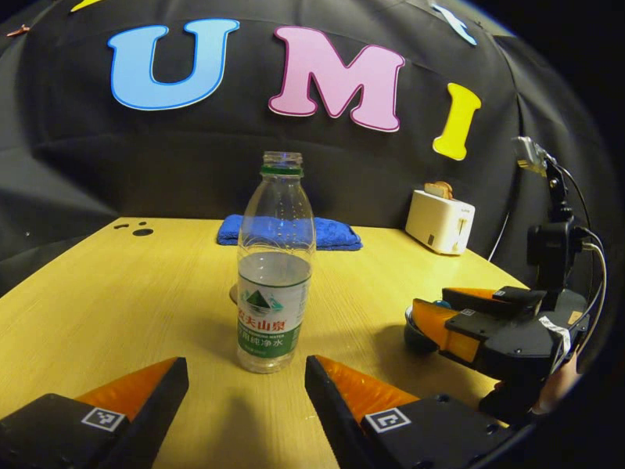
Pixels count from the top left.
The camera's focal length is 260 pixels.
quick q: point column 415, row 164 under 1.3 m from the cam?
yes
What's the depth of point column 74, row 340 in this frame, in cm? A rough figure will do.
17
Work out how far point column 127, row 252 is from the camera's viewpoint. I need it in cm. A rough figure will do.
40
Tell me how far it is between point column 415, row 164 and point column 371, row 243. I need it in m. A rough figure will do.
0.33
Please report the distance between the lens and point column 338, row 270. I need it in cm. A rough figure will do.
48
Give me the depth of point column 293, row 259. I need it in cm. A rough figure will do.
18
